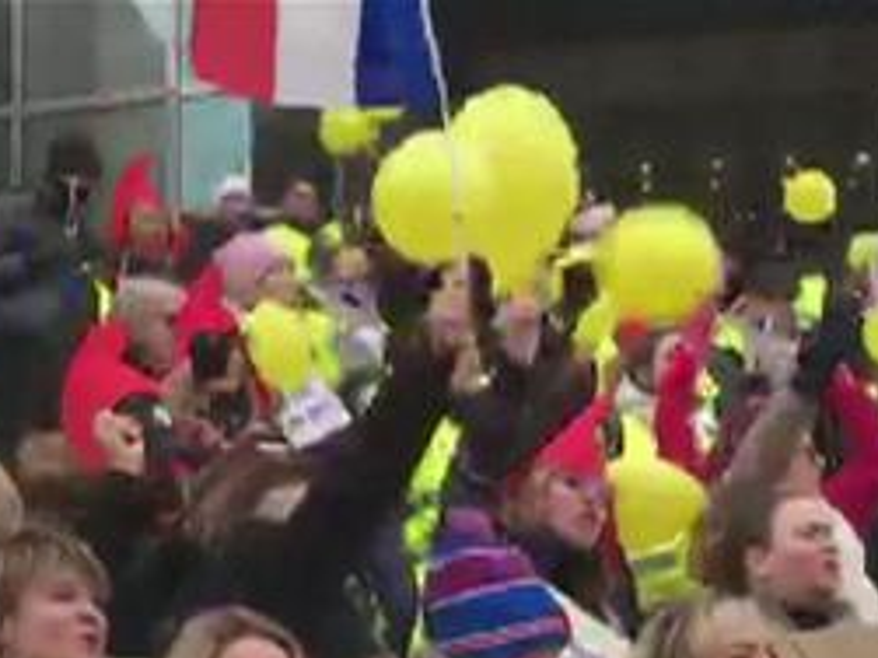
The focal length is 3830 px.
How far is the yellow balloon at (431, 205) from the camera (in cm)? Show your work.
Endpoints: (431, 129), (431, 266)
Physical size: about 23.7 cm
Size in the image = 266 - 129 = 137 px
Distance = focal length * physical size / size in the image = 3830 * 23.7 / 137 = 662.6 cm
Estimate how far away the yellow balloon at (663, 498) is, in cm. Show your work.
Endpoints: (650, 455), (650, 551)
Physical size: about 21.2 cm
Size in the image = 551 - 455 = 96 px
Distance = focal length * physical size / size in the image = 3830 * 21.2 / 96 = 845.8 cm
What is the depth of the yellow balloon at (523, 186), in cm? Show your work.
Endpoints: (487, 88), (527, 284)
Physical size: about 35.2 cm
Size in the image = sqrt((527 - 487)^2 + (284 - 88)^2) = 200 px
Distance = focal length * physical size / size in the image = 3830 * 35.2 / 200 = 674.1 cm
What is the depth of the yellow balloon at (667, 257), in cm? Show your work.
Endpoints: (593, 265), (724, 265)
Physical size: about 26.7 cm
Size in the image = 724 - 593 = 131 px
Distance = focal length * physical size / size in the image = 3830 * 26.7 / 131 = 780.6 cm
